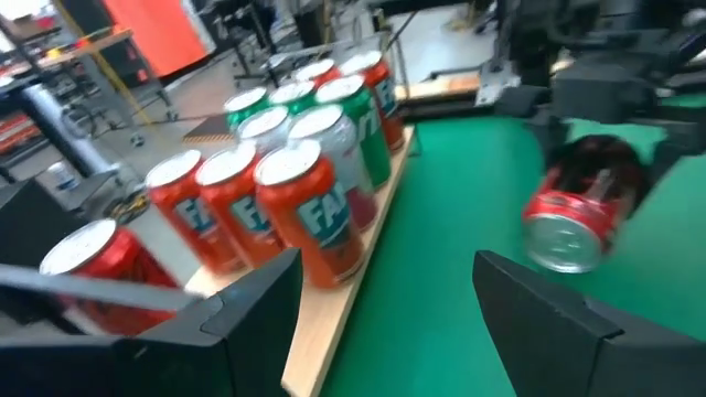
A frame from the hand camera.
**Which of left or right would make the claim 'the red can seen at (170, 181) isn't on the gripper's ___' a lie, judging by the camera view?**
left

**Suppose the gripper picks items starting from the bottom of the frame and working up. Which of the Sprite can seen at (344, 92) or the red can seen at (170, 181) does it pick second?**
the Sprite can

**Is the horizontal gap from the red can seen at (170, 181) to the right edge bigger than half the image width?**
yes

